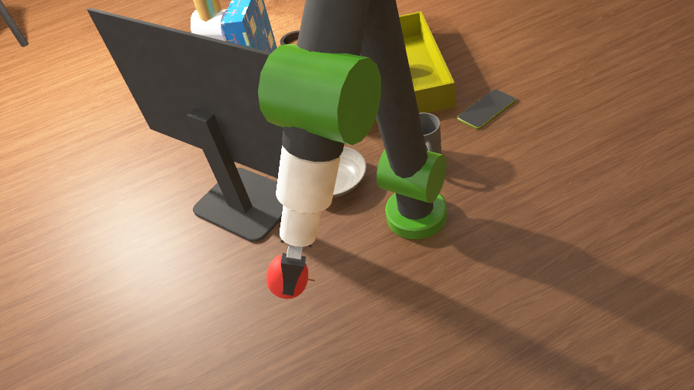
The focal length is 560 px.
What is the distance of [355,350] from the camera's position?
3.328 ft

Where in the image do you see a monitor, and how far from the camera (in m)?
[213, 110], 1.103 m

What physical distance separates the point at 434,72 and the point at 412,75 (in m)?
0.062

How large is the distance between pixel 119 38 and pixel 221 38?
56.1cm

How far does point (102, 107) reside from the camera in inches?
67.63

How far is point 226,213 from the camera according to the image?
4.262 ft

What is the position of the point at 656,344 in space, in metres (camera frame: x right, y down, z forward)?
(0.514, 0.249, 0.933)

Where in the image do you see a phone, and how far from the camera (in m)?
(486, 109), 1.407 m

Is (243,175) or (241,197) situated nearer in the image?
(241,197)

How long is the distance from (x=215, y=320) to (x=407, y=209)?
17.37 inches

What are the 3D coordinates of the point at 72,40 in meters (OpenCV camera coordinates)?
(-1.012, -0.570, 2.071)

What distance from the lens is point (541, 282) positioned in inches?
41.36

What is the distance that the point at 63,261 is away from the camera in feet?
4.229

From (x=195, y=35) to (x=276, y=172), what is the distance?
0.304 m

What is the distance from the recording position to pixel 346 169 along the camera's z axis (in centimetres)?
134.4

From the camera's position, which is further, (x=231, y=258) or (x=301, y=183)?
(x=231, y=258)

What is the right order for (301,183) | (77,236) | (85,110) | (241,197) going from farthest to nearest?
(85,110) > (77,236) > (241,197) > (301,183)

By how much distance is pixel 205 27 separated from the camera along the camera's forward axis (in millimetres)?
1646

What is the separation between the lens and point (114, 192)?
143.2 cm
